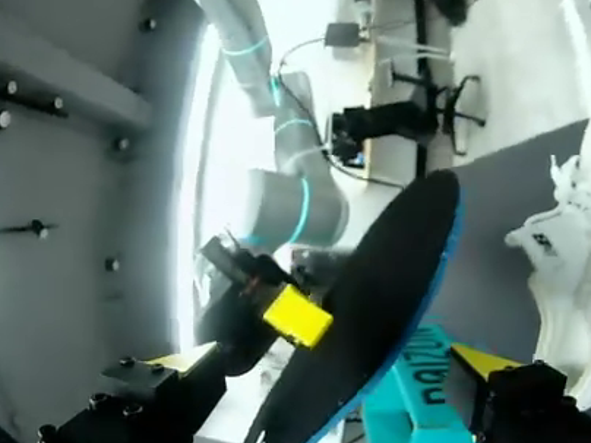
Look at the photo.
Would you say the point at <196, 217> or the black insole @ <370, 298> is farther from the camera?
point at <196, 217>
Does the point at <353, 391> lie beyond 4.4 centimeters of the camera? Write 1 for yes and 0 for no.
1
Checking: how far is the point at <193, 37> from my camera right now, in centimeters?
298.0
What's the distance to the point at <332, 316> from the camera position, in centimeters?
18.7
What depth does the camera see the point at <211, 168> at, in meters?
3.420
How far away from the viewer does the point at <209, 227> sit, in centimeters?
344.6
